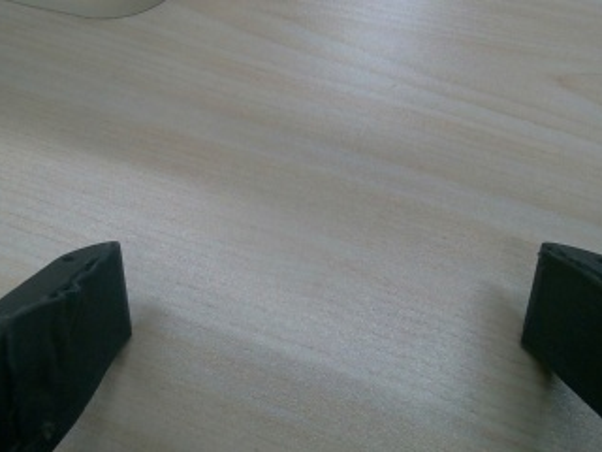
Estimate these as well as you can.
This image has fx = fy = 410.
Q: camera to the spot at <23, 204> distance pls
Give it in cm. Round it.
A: roughly 11 centimetres
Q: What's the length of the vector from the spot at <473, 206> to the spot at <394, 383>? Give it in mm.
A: roughly 55 millimetres
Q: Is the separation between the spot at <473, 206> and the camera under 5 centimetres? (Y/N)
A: N
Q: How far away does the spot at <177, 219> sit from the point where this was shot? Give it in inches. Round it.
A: roughly 4 inches
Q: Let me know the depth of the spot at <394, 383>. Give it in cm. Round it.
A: roughly 10 centimetres
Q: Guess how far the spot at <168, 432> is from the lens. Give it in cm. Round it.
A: roughly 9 centimetres
